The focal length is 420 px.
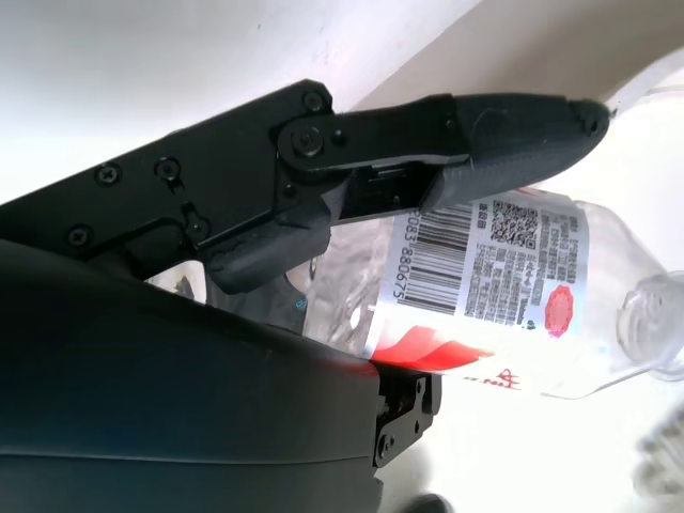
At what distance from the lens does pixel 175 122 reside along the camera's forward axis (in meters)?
0.29

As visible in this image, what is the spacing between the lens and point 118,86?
222mm

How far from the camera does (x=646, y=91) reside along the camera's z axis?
32.65 inches
